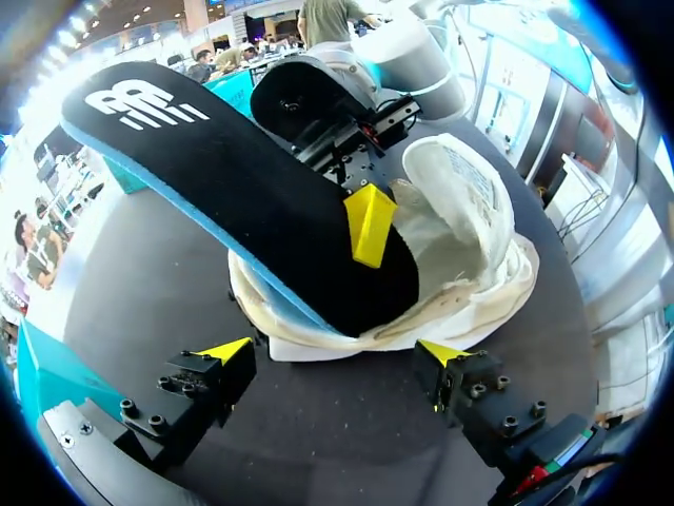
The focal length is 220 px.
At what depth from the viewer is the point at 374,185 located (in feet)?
0.384

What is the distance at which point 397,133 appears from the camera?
14.1cm

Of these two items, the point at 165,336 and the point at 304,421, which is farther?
the point at 165,336

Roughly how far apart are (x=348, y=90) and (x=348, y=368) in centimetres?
22.1

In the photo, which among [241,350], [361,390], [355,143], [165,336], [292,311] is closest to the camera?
[241,350]

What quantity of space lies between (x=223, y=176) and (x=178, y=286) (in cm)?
22.3

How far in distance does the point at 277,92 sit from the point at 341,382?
23.0cm

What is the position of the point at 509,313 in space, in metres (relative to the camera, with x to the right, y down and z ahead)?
(0.152, 0.048, 0.147)

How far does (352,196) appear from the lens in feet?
0.388

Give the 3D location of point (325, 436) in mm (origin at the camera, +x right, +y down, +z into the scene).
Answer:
(-7, 148, 142)

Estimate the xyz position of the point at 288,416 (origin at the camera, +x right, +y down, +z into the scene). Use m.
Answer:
(-0.040, 0.135, 0.152)

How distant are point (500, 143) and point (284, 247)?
309.5 cm

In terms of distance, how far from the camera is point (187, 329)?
0.196m

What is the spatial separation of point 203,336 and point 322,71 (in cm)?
25.6

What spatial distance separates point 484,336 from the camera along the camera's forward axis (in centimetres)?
16.1

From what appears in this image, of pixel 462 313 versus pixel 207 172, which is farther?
pixel 462 313

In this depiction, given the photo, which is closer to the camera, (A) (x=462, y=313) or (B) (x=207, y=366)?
(B) (x=207, y=366)

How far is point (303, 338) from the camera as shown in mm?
125

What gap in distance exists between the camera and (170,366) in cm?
6.1

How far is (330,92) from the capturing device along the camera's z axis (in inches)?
4.91

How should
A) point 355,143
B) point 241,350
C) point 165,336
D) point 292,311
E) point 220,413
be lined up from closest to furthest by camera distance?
point 220,413, point 241,350, point 292,311, point 355,143, point 165,336

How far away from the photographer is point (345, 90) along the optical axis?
0.125 meters

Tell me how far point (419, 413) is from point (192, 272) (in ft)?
0.946
